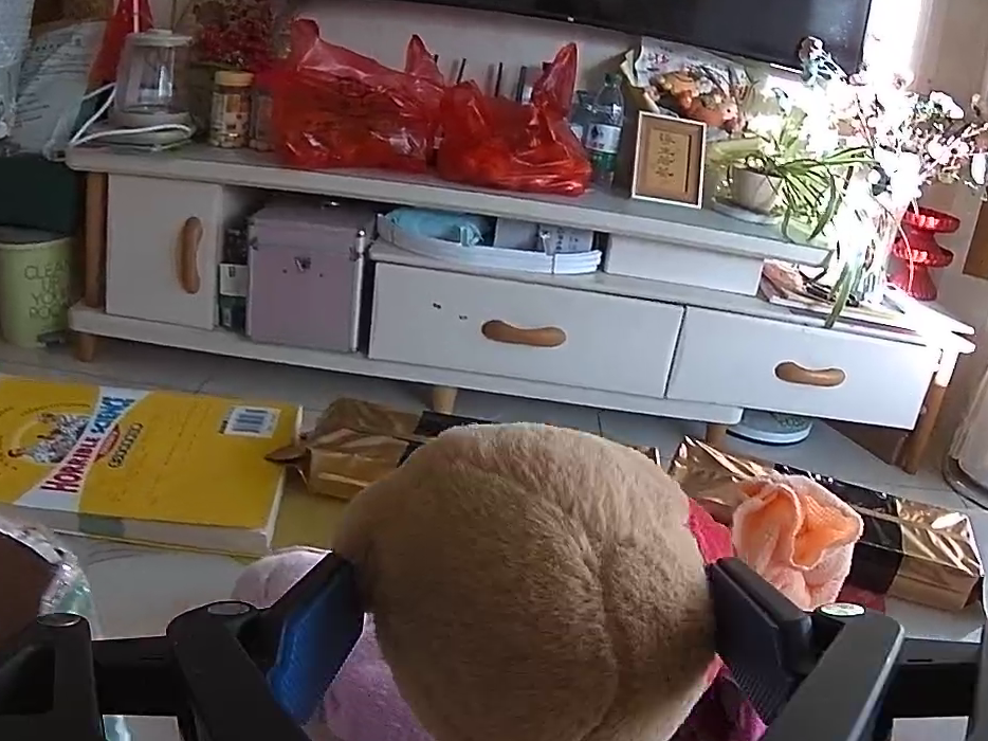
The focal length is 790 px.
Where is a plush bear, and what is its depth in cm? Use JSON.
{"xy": [536, 595], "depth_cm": 11.7}
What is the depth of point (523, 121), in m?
1.303
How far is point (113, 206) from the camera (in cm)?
131.3
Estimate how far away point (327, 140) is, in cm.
127.3
